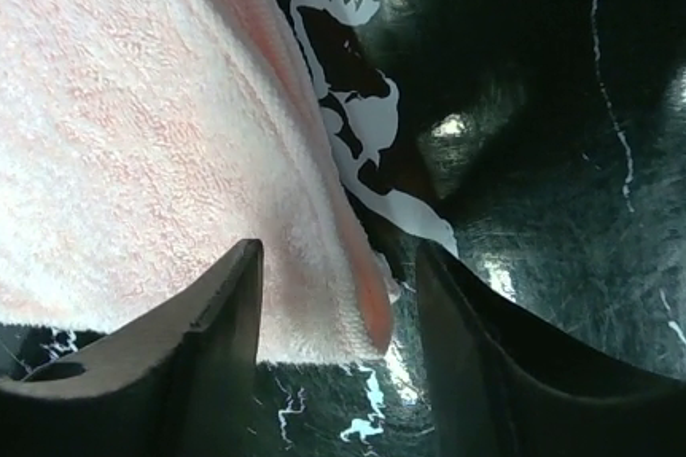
Q1. Are the gripper fingertips closer than 0.05 m to the pink towel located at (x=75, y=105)? (yes/no)
A1. No.

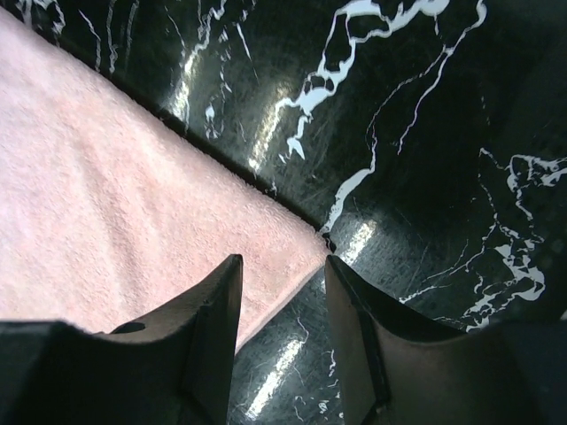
Q2. Are the gripper fingertips closer than 0.08 m to the pink towel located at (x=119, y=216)? (yes/no)
A2. No.

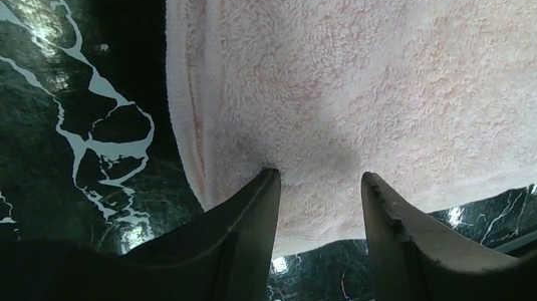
Q3. Are the gripper fingertips closer than 0.03 m to the towel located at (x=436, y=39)? (yes/no)
A3. No.

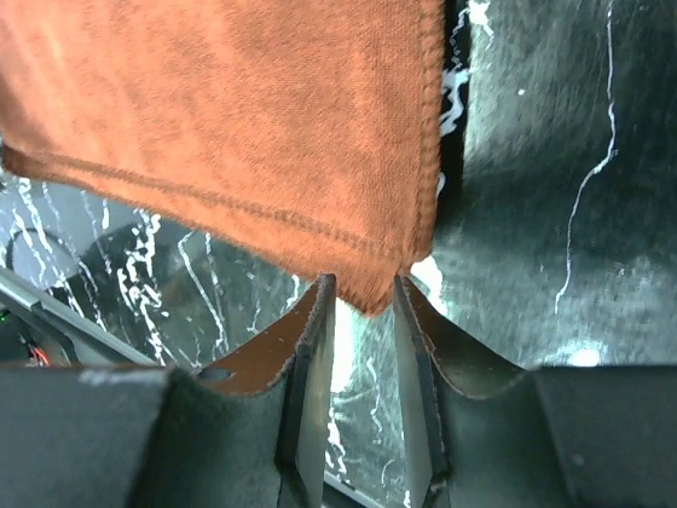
Q4. Are the gripper fingertips closer than 0.041 m to the rust-brown towel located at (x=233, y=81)? (yes/no)
A4. No.

